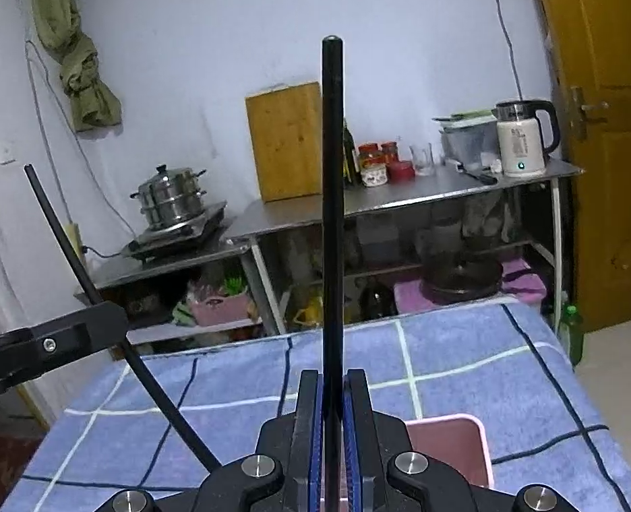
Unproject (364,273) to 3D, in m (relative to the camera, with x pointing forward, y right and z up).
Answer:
(1.611, 0.190, -0.066)

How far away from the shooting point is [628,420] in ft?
3.131

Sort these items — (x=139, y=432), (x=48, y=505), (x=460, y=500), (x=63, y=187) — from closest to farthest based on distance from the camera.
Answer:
(x=460, y=500)
(x=48, y=505)
(x=139, y=432)
(x=63, y=187)

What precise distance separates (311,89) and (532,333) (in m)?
1.293

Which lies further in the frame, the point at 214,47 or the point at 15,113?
the point at 214,47

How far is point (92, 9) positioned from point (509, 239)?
208.2cm

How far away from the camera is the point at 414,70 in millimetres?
1486

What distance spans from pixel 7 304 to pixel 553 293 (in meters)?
1.890

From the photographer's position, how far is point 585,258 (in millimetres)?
1308

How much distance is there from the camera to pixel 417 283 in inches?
61.39

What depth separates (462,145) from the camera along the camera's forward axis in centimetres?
140.3

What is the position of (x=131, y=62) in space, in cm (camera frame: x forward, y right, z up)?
(154.9, -80.5, 85.6)

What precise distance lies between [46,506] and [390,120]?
159.6 centimetres

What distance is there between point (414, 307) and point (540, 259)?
1.743 feet

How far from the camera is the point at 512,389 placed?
0.415m

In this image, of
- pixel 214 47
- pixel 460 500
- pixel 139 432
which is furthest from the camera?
pixel 214 47

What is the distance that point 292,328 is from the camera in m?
1.541

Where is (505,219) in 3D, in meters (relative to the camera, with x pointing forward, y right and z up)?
(1.514, 0.747, 0.152)

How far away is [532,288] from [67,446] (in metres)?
1.398

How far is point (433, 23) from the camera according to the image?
4.626ft

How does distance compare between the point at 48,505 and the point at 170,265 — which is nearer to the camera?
the point at 48,505

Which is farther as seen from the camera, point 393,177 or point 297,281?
point 297,281

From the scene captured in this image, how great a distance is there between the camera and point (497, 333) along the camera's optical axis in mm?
519
